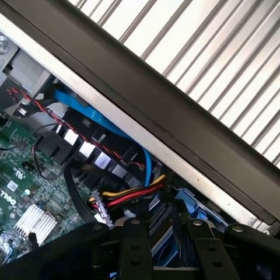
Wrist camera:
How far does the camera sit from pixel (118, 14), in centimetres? 33.4 cm
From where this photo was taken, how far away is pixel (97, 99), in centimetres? 16.3 cm
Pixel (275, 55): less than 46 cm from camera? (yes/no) yes
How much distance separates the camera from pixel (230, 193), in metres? 0.160 m
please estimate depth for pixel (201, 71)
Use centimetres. 33.3 cm
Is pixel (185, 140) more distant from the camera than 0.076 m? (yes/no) yes
